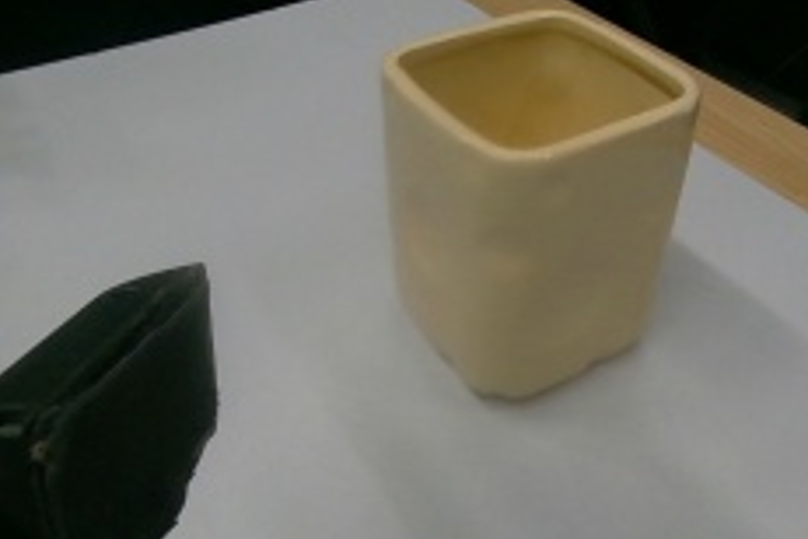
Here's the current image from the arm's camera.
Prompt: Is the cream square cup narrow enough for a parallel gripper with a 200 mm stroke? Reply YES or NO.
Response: YES

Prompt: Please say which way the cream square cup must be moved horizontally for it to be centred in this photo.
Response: left

